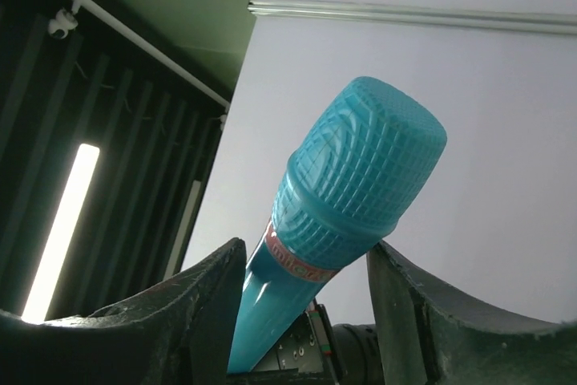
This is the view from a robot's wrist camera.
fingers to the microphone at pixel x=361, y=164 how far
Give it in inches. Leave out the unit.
2.3

